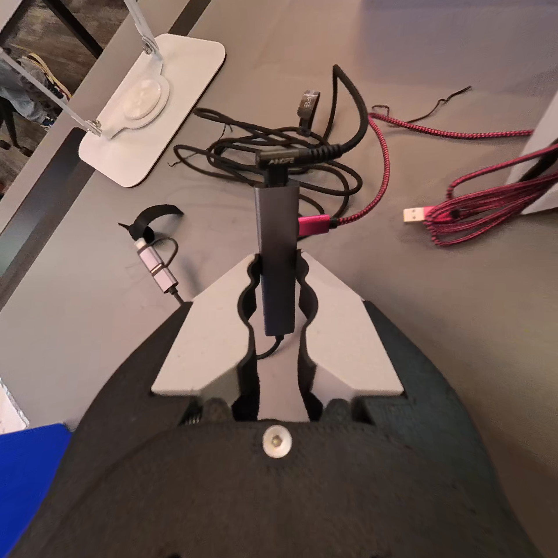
Can you tell how far the spot at pixel x=30, y=349 is from the camera in centimetres? A rough figure will do. Spell it out.
=> Twenty-nine centimetres.
Can you tell how far the spot at pixel x=27, y=383 is from the camera in centimetres? A rough figure will do. Spell it out.
=> Twenty-eight centimetres.
Can you tell how far the spot at pixel x=550, y=296 is from the camera in centimetres? A rough figure will do. Spell it out.
=> Fifteen centimetres.
Can you tell how far the spot at pixel x=21, y=308 is from the camera in centimetres? A rough figure will do. Spell it out.
=> Thirty-one centimetres.
Can you tell how far the spot at pixel x=265, y=437 is from the camera in centimetres? A rough figure will do. Spell it out.
=> Five centimetres.
Can you tell how far the spot at pixel x=61, y=98 is from the camera in centimetres? A rough figure will do. Spell it out.
=> One hundred seventy-three centimetres.
Calculate the distance from the spot at pixel x=30, y=349 to the spot at pixel x=21, y=308. (in centimetres) A rough figure will do. Spell it out.
=> Seven centimetres.
